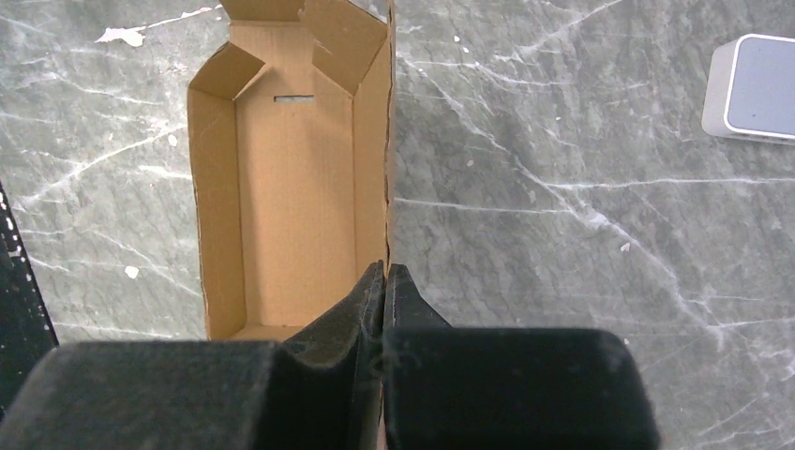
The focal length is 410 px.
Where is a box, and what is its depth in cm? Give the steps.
Location: (749, 103)
Endpoints: (747, 138), (758, 35)
Size in the image = √((758 - 747)² + (138 - 35)²) = 104 px
Actual size ≈ 7.3 cm
Depth = focal length · actual size / size in the image = 410 · 7.3 / 104 = 28.8 cm
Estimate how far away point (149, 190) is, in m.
0.31
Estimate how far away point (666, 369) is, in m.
0.33
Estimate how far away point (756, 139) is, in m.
0.31
